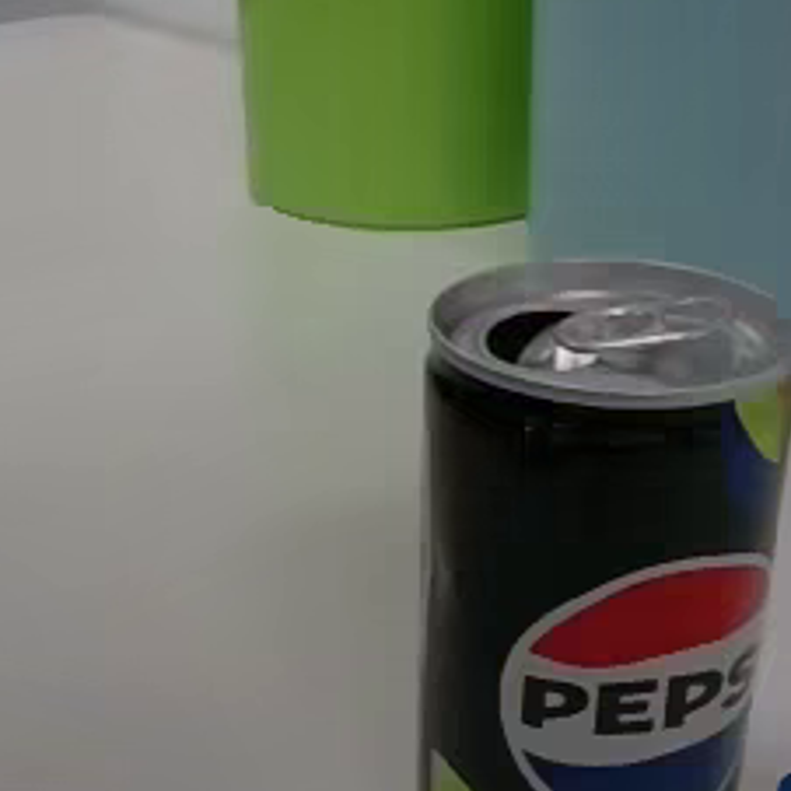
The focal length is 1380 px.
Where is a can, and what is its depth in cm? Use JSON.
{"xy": [603, 495], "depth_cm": 17.8}
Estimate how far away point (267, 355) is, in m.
0.46
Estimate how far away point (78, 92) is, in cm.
85.8
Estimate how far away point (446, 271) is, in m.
0.53
